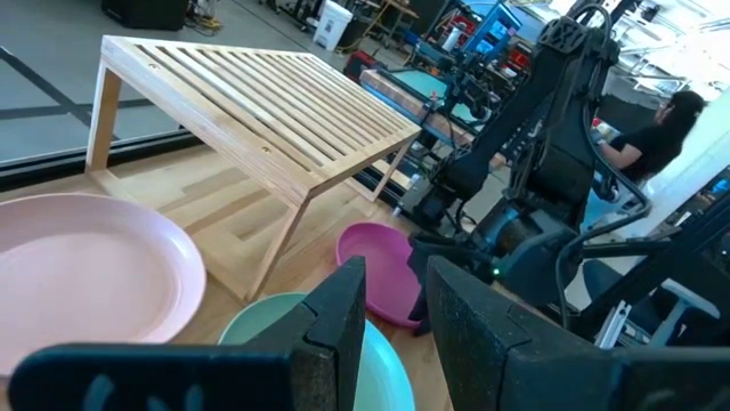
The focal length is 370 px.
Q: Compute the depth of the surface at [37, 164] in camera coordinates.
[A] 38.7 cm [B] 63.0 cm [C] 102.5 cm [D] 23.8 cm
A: A
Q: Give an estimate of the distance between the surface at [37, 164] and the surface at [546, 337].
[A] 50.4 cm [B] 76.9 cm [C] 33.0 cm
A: A
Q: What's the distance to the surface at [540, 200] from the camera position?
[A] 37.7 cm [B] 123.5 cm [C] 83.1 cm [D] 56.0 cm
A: A
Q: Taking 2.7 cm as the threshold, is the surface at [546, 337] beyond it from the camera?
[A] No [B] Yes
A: B
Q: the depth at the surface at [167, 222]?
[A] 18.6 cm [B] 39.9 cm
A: B
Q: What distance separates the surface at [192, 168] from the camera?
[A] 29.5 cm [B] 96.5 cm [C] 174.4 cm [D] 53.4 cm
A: D
